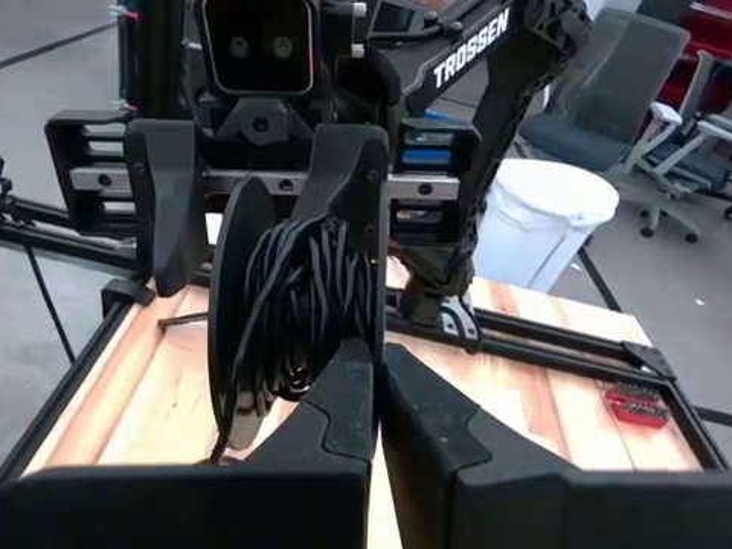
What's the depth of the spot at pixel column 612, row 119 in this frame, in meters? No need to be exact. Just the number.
2.75

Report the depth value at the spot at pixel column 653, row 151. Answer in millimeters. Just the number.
3262

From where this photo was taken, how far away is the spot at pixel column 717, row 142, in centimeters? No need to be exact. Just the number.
339

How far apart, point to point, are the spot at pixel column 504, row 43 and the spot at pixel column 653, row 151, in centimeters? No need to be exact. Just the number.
333

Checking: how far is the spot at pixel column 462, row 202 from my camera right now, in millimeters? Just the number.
223

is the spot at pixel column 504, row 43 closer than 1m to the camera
yep

